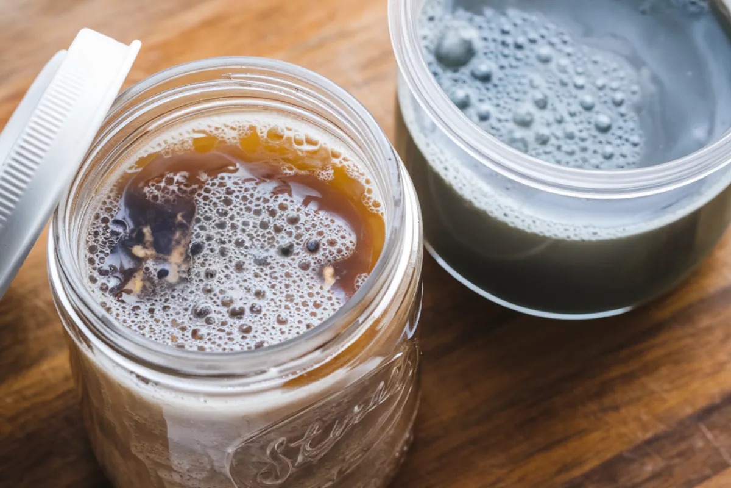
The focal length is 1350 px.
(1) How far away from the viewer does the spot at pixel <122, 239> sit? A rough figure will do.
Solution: 34 cm
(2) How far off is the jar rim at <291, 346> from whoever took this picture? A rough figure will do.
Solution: 29 cm
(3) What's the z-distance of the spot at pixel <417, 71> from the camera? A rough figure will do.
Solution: 37 cm
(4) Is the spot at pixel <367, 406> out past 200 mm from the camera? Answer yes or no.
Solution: yes
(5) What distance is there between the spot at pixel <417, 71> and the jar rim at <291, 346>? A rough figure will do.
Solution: 10 cm
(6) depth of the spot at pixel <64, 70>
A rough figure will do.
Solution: 32 cm
